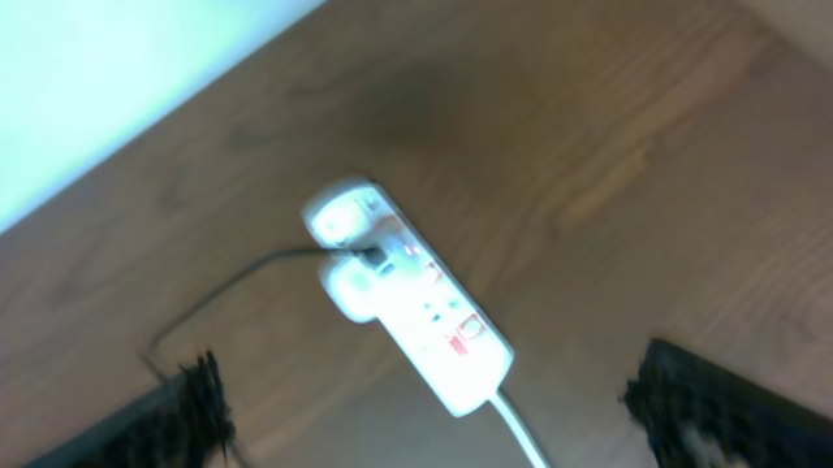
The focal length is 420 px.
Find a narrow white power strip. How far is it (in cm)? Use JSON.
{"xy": [392, 285], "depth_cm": 32.2}
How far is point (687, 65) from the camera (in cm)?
40.0
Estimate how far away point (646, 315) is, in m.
0.349
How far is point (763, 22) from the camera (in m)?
0.402
